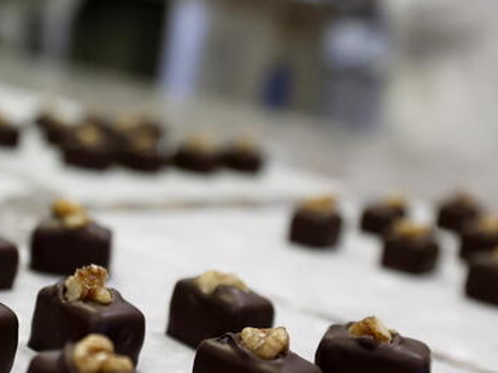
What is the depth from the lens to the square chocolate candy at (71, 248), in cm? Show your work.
Opposite edges: (29, 247), (113, 247)
Physical size parallel to the image plane ≈ 2.6 cm
Size in pixels = 113 − 29 = 84 px
Focal length ≈ 1230 px
Distance from the camera = focal length × physical size / size in pixels = 1230 × 2.6 / 84 = 38.1 cm
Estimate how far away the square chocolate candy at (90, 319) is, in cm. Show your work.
Opposite edges: (32, 316), (145, 331)
Physical size parallel to the image plane ≈ 2.8 cm
Size in pixels = √((145 − 32)² + (331 − 316)²) = 114 px
Distance from the camera = focal length × physical size / size in pixels = 1230 × 2.8 / 114 = 30.2 cm
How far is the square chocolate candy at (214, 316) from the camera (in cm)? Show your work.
Opposite edges: (165, 331), (272, 303)
Physical size parallel to the image plane ≈ 3.0 cm
Size in pixels = √((272 − 165)² + (331 − 303)²) = 111 px
Distance from the camera = focal length × physical size / size in pixels = 1230 × 3.0 / 111 = 33.2 cm
